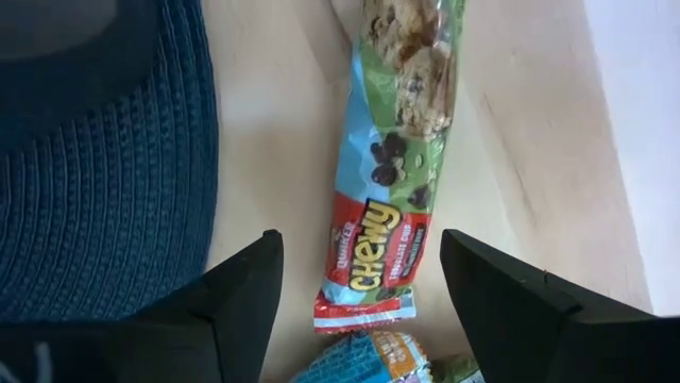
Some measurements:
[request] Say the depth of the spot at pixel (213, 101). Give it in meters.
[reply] 0.118
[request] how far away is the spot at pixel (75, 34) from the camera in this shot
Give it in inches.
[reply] 4.4
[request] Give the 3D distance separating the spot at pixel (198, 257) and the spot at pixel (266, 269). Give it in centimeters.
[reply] 6.4
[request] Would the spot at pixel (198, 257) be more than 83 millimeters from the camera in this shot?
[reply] Yes
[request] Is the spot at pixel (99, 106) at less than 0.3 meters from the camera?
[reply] Yes
